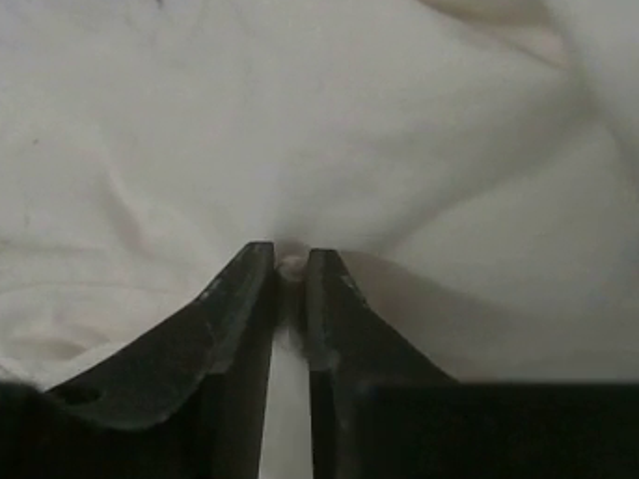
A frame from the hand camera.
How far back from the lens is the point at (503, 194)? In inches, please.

5.8 inches.

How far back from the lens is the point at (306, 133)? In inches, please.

6.1 inches.

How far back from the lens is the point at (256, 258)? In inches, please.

5.5 inches.

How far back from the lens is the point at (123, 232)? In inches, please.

8.0 inches.

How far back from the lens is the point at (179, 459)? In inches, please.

2.6 inches.

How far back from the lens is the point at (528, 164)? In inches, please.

5.6 inches.

